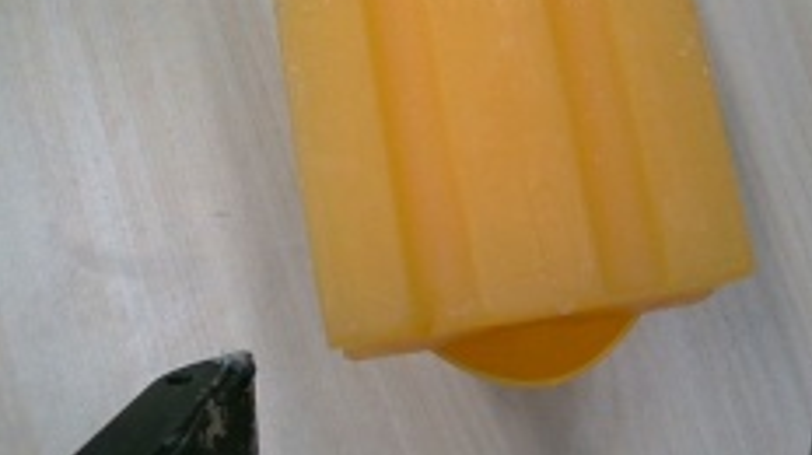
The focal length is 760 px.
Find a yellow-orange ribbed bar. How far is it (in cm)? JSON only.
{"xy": [523, 204], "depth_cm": 12.4}
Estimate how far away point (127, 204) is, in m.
0.211
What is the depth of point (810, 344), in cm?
20.8
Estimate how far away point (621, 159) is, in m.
0.126
